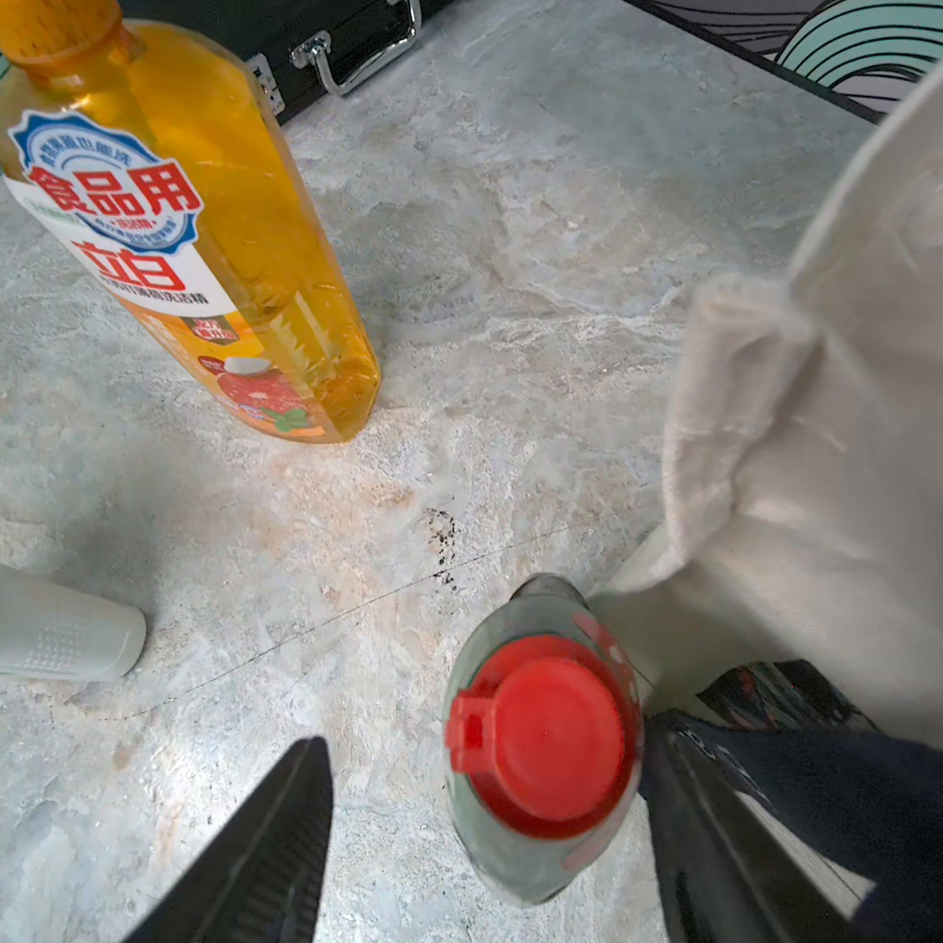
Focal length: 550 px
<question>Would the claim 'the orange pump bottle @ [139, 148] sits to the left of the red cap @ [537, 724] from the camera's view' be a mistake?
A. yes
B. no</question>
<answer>B</answer>
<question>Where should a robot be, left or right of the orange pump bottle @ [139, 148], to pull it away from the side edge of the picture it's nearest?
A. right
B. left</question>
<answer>A</answer>
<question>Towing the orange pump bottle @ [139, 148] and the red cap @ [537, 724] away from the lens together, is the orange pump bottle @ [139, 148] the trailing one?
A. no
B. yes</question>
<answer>A</answer>
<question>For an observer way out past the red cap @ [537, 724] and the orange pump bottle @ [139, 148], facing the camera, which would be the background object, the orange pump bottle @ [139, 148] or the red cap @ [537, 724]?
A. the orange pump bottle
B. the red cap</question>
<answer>B</answer>
